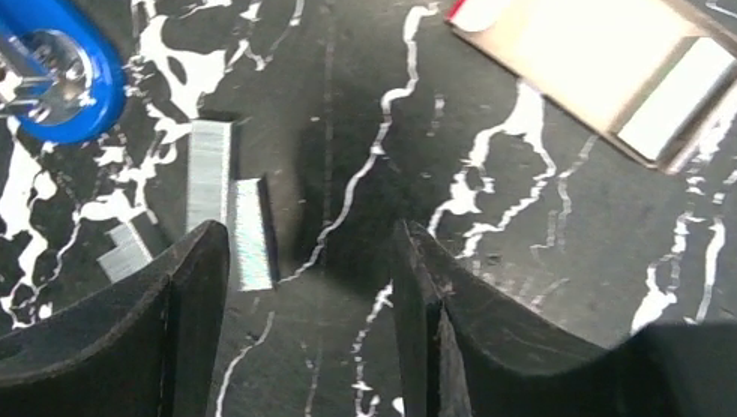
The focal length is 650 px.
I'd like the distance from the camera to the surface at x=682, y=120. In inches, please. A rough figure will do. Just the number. 7
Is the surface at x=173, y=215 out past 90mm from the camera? Yes
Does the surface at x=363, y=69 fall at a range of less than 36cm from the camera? Yes
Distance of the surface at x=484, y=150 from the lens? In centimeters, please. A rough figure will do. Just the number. 19
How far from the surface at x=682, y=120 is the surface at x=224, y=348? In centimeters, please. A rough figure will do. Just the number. 15
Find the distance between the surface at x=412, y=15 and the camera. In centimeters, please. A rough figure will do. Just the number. 18
